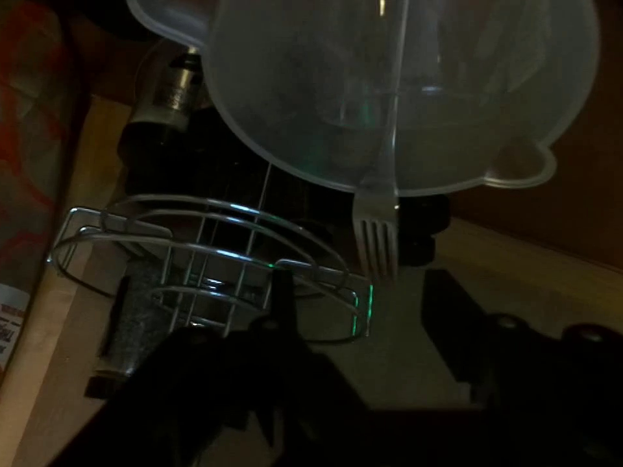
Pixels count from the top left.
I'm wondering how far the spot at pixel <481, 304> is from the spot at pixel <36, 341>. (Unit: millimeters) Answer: 382 millimeters
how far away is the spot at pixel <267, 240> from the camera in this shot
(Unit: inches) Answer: 10.1 inches
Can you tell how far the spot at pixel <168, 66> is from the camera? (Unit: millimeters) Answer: 276 millimeters
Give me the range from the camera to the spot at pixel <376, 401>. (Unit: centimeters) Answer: 40.2 centimeters
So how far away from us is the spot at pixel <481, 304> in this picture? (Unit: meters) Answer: 0.463 meters
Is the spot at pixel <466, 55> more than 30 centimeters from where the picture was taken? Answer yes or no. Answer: no
